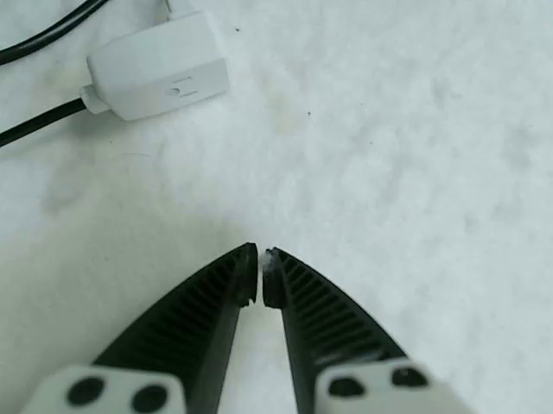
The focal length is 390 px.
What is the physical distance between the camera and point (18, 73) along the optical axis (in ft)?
0.561

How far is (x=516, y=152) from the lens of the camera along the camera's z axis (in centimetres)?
17.0

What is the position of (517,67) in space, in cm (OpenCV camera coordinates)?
(10.8, -6.5, 18.1)

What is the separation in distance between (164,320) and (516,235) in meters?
0.141

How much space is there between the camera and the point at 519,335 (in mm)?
151

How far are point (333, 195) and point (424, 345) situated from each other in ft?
0.222

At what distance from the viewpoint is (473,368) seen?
5.80 inches

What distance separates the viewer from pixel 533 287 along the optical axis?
0.511 feet

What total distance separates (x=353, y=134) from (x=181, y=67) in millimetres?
75

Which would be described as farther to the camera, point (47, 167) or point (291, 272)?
point (47, 167)

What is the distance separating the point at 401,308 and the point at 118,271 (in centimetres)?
11.1

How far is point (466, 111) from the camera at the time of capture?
17.4cm

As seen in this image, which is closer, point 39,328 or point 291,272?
point 291,272

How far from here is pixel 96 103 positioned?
14.8 cm

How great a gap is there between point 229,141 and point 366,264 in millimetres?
77

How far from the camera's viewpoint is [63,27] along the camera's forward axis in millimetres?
173

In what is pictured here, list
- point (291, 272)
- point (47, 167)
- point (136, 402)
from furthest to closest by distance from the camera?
1. point (47, 167)
2. point (291, 272)
3. point (136, 402)

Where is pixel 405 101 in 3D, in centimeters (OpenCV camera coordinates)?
(5.4, -4.7, 17.4)

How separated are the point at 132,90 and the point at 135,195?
0.041 metres

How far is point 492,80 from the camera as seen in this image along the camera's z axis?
179 millimetres

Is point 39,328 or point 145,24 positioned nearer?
point 39,328

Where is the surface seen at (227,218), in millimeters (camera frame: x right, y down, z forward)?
(-23, 5, 158)

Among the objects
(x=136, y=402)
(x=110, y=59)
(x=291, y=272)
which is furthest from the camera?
(x=110, y=59)
